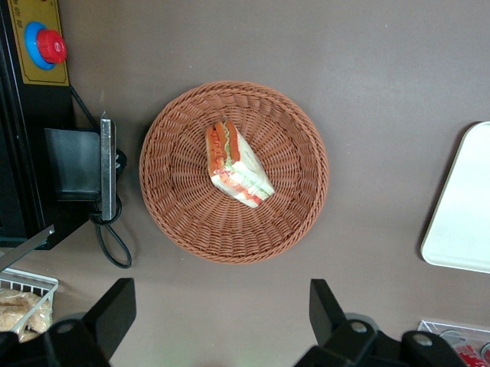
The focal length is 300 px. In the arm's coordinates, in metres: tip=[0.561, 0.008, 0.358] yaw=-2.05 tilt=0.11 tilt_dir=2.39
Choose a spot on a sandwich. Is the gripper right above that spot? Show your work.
Sandwich: pixel (237, 173)
Where the gripper would land: (241, 180)
Error right in the image ≈ -0.004 m
Error up in the image ≈ 0.010 m
Image right, in the arm's axes = (cos(yaw), sin(yaw)) = (cos(-2.05), sin(-2.05)) = (-0.461, -0.887)
Image up, in the arm's axes = (-sin(yaw), cos(yaw)) = (0.887, -0.461)
Move = error right × image right + error up × image up = -0.004 × (-0.461, -0.887) + 0.010 × (0.887, -0.461) = (0.011, -0.001) m
New position = tip + move = (0.561, 0.008) + (0.011, -0.001) = (0.572, 0.007) m
Length of the move = √(0.011² + (-0.001)²) = 0.011 m
Lined up (within 0.02 m)? 0.011 < 0.02, so yes
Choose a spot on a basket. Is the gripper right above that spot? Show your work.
Basket: pixel (204, 221)
Where the gripper would land: (241, 180)
Error right in the image ≈ -0.071 m
Error up in the image ≈ -0.104 m
Image right, in the arm's axes = (cos(yaw), sin(yaw)) = (cos(-2.05), sin(-2.05)) = (-0.461, -0.887)
Image up, in the arm's axes = (-sin(yaw), cos(yaw)) = (0.887, -0.461)
Move = error right × image right + error up × image up = -0.071 × (-0.461, -0.887) + (-0.104) × (0.887, -0.461) = (-0.060, 0.111) m
New position = tip + move = (0.561, 0.008) + (-0.060, 0.111) = (0.501, 0.119) m
Length of the move = √((-0.060)² + 0.111²) = 0.126 m
Lined up (within 0.02 m)? 0.126 ≥ 0.02, so no
